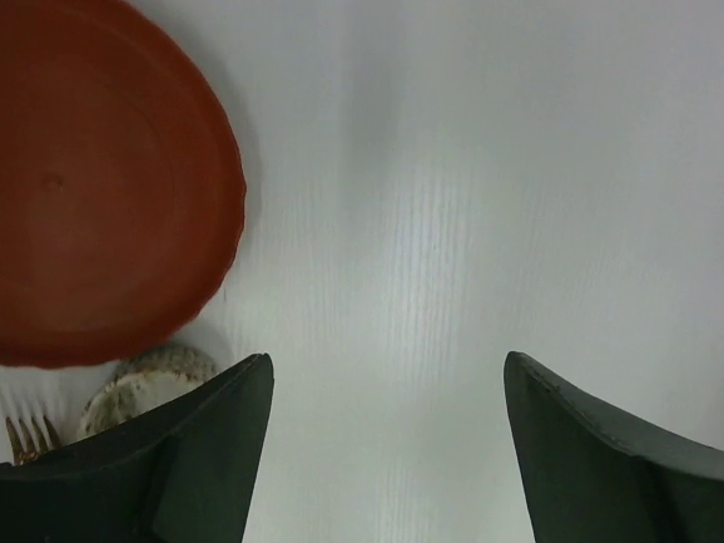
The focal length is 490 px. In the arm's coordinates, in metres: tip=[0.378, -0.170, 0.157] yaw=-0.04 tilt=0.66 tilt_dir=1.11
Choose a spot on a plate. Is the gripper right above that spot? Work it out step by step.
Plate: pixel (110, 187)
Spot straight below the gripper: (315, 272)
Error right in the image ~ -0.098 m
Error up in the image ~ 0.049 m
Image right, in the arm's axes = (cos(yaw), sin(yaw)) = (cos(-0.04), sin(-0.04)) = (0.999, -0.040)
Image up, in the arm's axes = (-sin(yaw), cos(yaw)) = (0.040, 0.999)
Move = error right * image right + error up * image up = -0.098 * (0.999, -0.040) + 0.049 * (0.040, 0.999) = (-0.096, 0.053) m
New position = tip + move = (0.378, -0.170) + (-0.096, 0.053) = (0.282, -0.117) m
Length of the move = sqrt((-0.096)**2 + 0.053**2) = 0.110 m
Lined up (within 0.02 m)? 0.110 >= 0.02, so no
